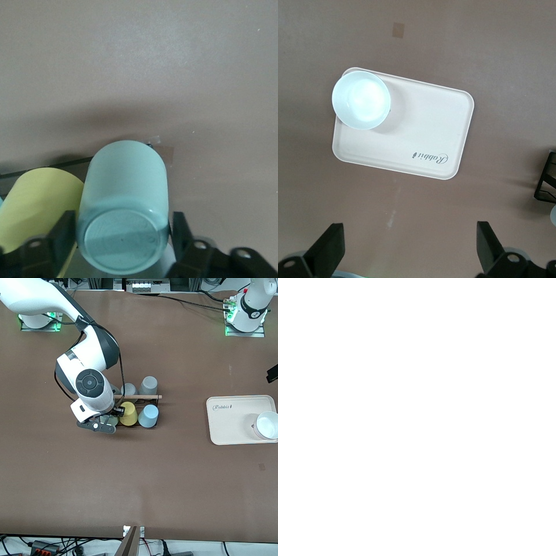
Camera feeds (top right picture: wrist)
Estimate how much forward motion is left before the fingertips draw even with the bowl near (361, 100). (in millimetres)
346 millimetres.

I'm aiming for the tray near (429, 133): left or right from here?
Right.

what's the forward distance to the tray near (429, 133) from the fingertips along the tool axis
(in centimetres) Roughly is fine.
38 centimetres.

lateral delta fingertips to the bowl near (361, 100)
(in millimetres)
133 millimetres left.

